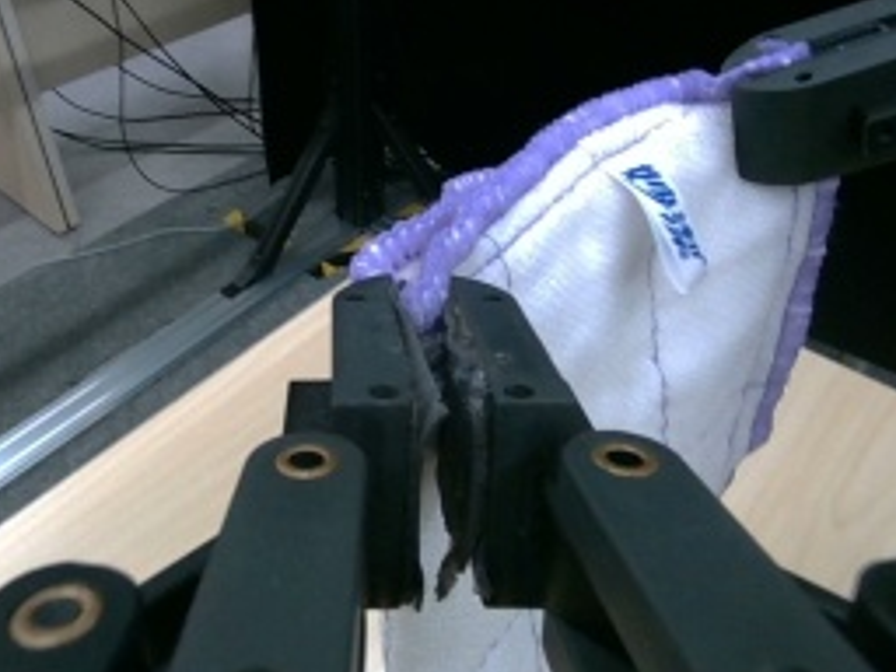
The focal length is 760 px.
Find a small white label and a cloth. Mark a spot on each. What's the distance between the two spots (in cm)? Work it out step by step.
Small white label: pixel (631, 169), depth ≈ 14.3 cm
Cloth: pixel (652, 257), depth ≈ 14.5 cm
Difference in the image plane ≈ 1.7 cm
Depth difference = 14.5 - 14.3 = 0.2 cm
Straight-line distance = √(difference in the image plane² + depth difference²) = √(1.7² + 0.2²) = 1.7 cm
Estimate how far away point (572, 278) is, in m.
0.144
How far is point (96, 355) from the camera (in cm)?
140.3
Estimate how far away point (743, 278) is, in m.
0.153
